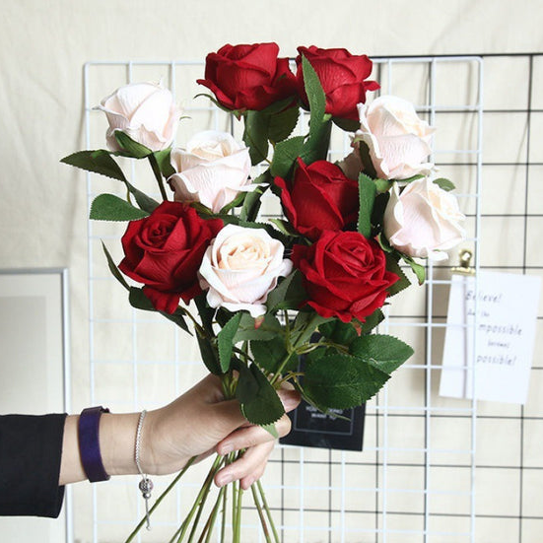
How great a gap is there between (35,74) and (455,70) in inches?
28.5

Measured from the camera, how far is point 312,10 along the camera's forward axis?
3.47 ft

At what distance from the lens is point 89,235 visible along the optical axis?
1.07m

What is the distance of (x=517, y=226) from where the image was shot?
1077 mm

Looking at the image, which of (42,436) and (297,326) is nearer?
(297,326)

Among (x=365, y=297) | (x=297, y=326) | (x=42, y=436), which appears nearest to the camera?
(x=365, y=297)

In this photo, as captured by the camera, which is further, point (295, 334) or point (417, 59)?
point (417, 59)

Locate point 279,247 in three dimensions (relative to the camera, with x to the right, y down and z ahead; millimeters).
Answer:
(6, -18, 475)

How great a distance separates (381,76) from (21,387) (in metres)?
0.84

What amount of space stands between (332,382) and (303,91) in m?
0.26

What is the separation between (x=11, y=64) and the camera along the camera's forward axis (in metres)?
1.10

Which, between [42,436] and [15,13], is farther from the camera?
[15,13]

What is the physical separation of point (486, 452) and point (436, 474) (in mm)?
98

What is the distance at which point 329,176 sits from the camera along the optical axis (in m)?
0.50

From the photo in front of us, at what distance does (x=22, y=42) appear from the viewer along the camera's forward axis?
109 cm

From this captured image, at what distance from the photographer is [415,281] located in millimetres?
1107

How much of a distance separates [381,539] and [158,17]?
3.35ft

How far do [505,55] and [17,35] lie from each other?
0.84 m

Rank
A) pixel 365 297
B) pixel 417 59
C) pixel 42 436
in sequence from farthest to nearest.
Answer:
pixel 417 59, pixel 42 436, pixel 365 297

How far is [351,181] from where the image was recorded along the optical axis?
1.68 ft

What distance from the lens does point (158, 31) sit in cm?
107

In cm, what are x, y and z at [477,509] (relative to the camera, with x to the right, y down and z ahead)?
(38, 44, 113)

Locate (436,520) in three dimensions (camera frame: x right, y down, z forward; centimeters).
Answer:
(30, 46, 114)
